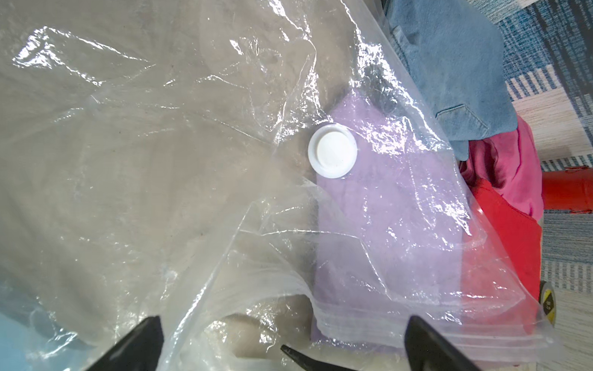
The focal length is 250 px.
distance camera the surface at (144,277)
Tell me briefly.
The range from the camera to the surface at (144,277) is 0.201 m.
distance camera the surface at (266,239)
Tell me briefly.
The range from the camera to the surface at (266,239) is 0.258 m.
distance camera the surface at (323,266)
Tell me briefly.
The range from the camera to the surface at (323,266) is 0.288 m.
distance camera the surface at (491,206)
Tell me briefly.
The range from the camera to the surface at (491,206) is 0.430 m.
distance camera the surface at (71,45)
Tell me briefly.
The range from the camera to the surface at (71,45) is 0.185 m.
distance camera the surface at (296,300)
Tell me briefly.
The range from the camera to the surface at (296,300) is 0.272 m.
